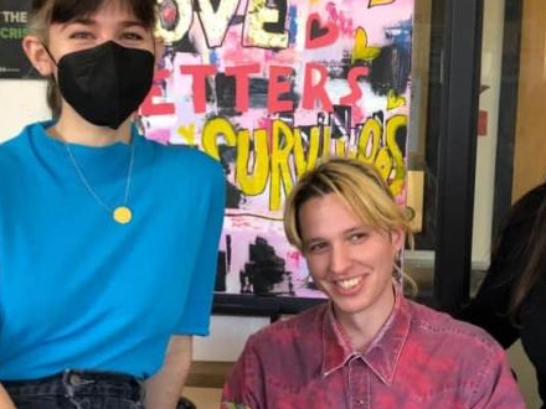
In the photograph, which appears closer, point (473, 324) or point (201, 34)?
point (473, 324)

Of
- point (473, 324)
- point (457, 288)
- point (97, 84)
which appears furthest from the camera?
point (457, 288)

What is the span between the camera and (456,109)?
2206 mm

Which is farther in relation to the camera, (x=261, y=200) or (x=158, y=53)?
(x=261, y=200)

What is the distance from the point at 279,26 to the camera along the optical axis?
2292 millimetres

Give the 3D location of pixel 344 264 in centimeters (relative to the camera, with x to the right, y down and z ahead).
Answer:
(11, 9, 147)

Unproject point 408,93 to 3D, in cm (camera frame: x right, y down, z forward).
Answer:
(33, -26, 225)

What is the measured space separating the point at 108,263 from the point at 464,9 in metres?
1.22

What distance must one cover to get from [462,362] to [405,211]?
10.9 inches

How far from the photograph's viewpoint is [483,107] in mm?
2511

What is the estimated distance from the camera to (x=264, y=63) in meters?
2.30

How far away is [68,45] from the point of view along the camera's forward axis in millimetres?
1338

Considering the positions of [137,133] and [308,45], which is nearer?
[137,133]

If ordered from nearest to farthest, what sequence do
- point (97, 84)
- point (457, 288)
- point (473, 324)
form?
point (97, 84), point (473, 324), point (457, 288)

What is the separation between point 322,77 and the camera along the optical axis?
228 cm

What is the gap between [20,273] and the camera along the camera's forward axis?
4.10ft

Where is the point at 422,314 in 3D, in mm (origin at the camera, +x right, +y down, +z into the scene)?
(252, 185, 1561)

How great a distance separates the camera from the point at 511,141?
8.47ft

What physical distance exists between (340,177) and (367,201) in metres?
0.06

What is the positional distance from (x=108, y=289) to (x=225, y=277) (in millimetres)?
1059

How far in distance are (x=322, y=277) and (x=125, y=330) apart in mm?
349

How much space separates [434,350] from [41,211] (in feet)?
2.14

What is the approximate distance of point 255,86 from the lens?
231 centimetres
